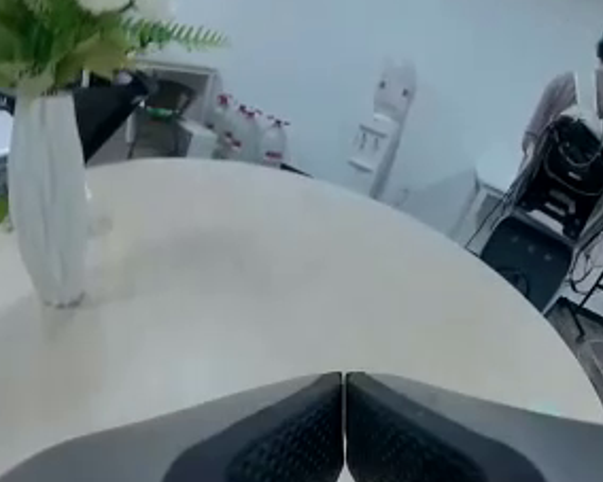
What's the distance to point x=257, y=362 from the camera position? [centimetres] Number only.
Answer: 33.1
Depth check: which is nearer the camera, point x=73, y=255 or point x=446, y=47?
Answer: point x=73, y=255
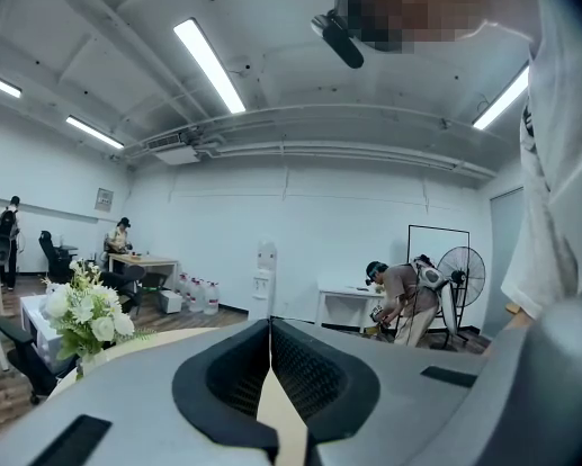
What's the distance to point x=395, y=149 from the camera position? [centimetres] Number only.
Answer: 232.9
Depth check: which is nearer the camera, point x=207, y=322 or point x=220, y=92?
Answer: point x=220, y=92
